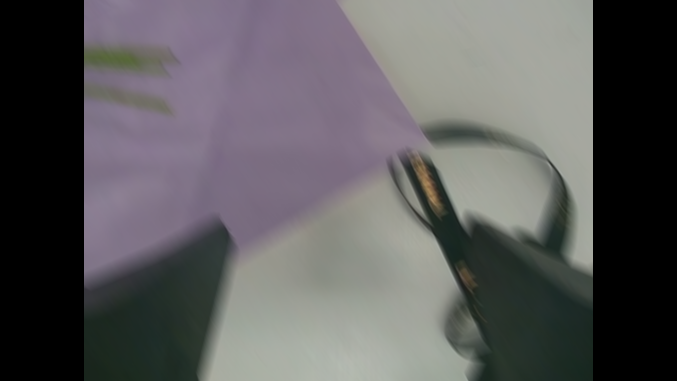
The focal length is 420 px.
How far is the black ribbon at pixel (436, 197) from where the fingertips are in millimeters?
224 mm
